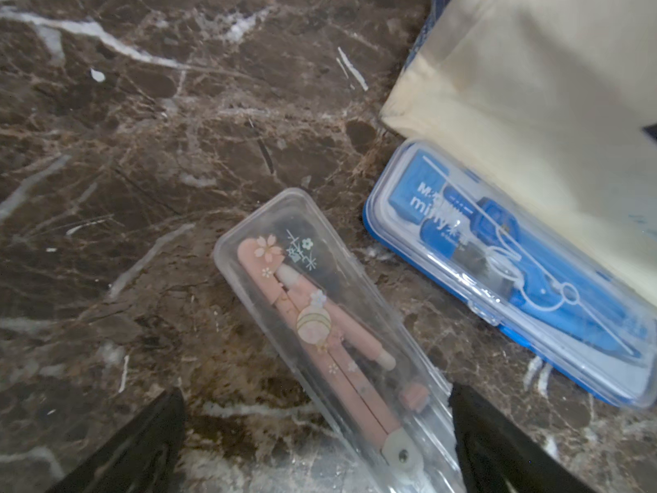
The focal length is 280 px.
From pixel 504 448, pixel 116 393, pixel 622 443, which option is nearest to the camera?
pixel 504 448

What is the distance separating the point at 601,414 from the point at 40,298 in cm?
25.6

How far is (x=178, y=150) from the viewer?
11.9cm

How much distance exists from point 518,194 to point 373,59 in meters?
0.099

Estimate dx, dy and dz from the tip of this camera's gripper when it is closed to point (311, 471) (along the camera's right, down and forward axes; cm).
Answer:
(-0.3, 3.3, 1.4)

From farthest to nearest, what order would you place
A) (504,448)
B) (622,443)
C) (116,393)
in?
(622,443) > (116,393) > (504,448)

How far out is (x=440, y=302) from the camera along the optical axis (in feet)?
0.442

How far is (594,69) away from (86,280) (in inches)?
7.18

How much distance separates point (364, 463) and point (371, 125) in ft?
0.473

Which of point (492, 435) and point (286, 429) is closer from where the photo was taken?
point (492, 435)

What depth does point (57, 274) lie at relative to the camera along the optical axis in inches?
3.99

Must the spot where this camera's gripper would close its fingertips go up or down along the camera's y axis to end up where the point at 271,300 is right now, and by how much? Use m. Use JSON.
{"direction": "up", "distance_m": 0.031}

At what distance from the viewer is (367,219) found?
0.125m

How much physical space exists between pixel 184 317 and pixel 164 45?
4.61 inches

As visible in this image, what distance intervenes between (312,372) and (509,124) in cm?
12.6

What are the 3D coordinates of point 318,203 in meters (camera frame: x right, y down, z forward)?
(-0.005, -0.019, 0.129)

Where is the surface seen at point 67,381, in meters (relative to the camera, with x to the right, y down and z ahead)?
(-0.096, 0.046, 0.097)

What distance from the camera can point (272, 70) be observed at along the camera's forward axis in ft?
0.443

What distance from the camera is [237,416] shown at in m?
0.107

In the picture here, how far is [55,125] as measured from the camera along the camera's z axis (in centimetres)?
10.9

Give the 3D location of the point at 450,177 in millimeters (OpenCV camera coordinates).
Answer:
(56, -30, 131)

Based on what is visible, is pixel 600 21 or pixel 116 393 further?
pixel 116 393

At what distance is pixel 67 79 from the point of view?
11.3cm

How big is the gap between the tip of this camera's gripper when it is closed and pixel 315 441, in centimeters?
2.9

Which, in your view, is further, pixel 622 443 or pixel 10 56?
pixel 622 443

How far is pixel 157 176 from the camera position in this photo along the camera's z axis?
4.54 inches

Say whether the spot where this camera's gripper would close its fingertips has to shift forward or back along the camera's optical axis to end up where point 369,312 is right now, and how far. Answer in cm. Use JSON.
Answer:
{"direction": "forward", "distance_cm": 3.0}
